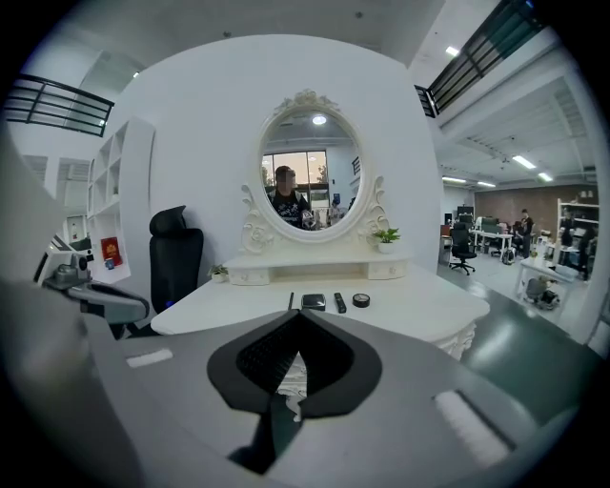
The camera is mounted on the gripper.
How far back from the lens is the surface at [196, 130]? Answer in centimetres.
63.3
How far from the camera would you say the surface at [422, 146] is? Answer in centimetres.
53.3
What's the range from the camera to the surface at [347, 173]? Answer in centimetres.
60.0
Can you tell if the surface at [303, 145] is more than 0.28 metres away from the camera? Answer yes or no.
yes
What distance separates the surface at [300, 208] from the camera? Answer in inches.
24.8
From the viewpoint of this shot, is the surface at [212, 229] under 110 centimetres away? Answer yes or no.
yes
